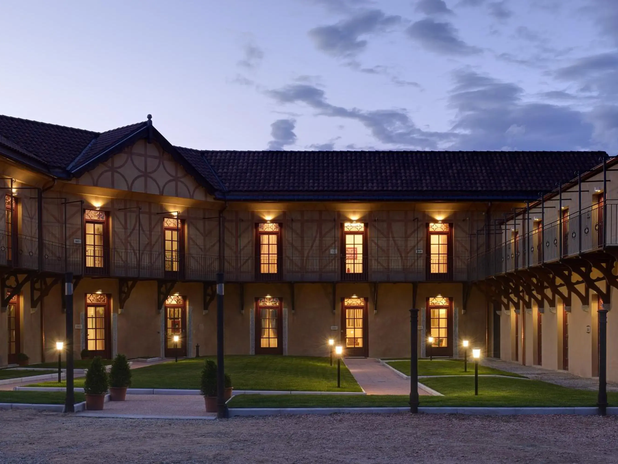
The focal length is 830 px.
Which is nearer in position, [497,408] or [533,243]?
[497,408]

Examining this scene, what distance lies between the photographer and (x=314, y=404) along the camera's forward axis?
47.8 ft

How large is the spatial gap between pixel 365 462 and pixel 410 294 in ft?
80.0

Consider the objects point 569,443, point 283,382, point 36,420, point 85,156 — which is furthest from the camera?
point 85,156

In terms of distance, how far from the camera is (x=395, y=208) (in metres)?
33.7

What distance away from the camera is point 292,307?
33922 millimetres

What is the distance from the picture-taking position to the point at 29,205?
89.0ft

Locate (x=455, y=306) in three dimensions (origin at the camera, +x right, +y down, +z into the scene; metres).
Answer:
(5.96, 3.02, 33.81)

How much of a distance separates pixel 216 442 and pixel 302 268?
22.3m

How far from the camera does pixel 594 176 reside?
20.9m

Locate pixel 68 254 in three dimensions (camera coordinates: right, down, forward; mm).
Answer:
(-8270, 777, 28841)

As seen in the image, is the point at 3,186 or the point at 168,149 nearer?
the point at 3,186

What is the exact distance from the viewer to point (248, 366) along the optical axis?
24.6 metres

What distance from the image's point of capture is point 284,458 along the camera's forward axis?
10.1 meters

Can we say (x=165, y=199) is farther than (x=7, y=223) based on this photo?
Yes

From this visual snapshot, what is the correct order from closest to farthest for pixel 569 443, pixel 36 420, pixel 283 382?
pixel 569 443
pixel 36 420
pixel 283 382

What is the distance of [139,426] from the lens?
42.0ft

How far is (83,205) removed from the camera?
1159 inches

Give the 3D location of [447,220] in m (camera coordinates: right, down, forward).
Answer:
(5.63, -0.46, 33.76)

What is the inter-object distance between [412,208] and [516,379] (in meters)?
14.2

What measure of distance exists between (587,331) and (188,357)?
53.0 feet

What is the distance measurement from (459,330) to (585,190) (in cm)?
1291

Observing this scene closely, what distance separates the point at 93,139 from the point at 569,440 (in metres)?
25.3
